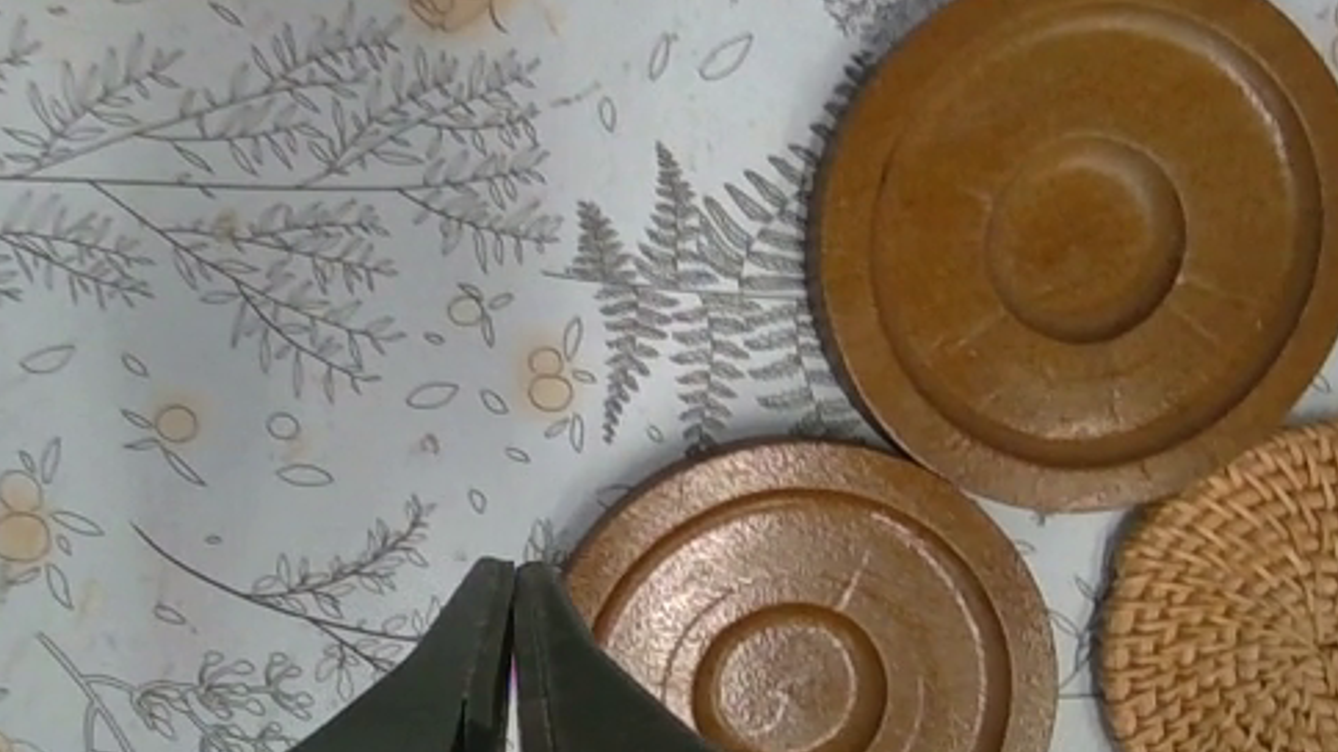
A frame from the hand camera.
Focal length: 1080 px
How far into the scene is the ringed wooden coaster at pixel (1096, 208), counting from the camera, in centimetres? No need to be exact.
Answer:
21 cm
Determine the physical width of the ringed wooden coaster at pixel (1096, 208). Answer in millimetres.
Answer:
109 mm
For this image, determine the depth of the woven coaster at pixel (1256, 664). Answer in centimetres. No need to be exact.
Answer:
23 cm
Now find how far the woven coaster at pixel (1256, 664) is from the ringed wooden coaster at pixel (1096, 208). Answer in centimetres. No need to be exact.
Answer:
11 cm
